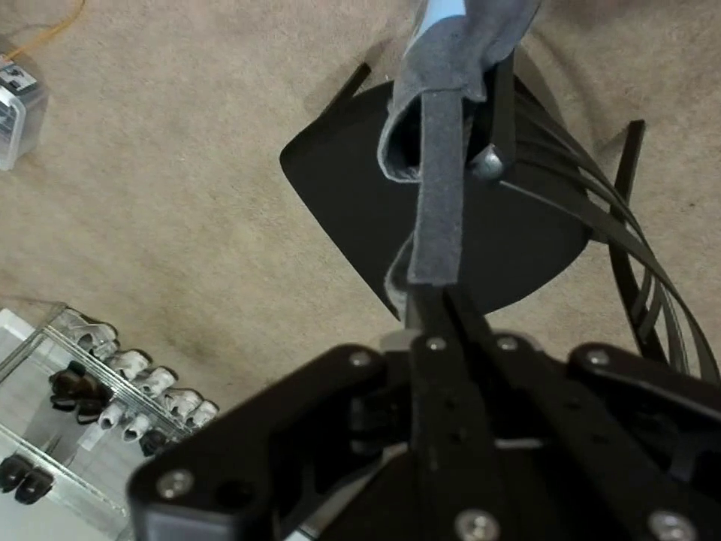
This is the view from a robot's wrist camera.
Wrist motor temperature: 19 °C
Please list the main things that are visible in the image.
Black gripper, grey fabric, black chair, shoes on a rack, clear plastic container, carpet
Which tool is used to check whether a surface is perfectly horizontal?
A spirit level
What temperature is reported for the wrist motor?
19 °C
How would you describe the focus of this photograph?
The image is somewhat soft, and the gripper in the foreground is blurred.
For this image, determine the depth of the point at (x=492, y=161). Reply in plain English.
About 0.37 metres from the camera.
How far back from the lens is point (x=1, y=23)? Reply in plain English.
The depth is 1.54 metres.
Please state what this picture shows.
A black gripper is positioned at a piece of grey fabric that hangs over a black chair on a beige carpet, with several shoes on a rack nearby.
